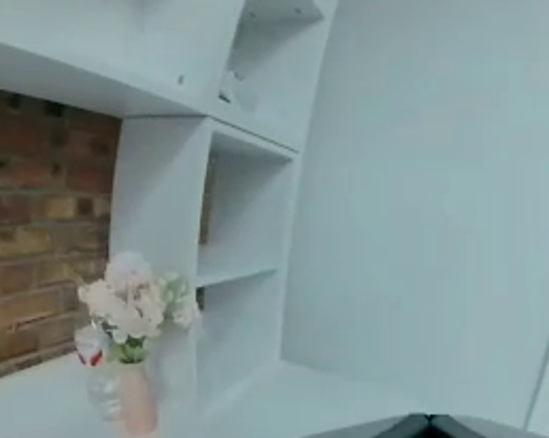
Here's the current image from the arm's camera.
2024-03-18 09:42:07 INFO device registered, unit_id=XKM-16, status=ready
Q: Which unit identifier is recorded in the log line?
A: XKM-16
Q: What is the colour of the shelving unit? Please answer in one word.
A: White
Q: How distant is the surface at <350, 152> from the flowers at <128, 315> in inches? Just the number.
A: 31.1
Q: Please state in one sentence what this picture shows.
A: The picture shows a vase of flowers on a white surface beside open shelves, with part of a brick wall visible.
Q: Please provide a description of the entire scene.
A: The photo shows white shelving with open compartments beside a large, plain pale panel. A pink vase of pale flowers stands on a white surface next to a clear container, with a brick wall on the left. A dark object is partly visible at the bottom edge.
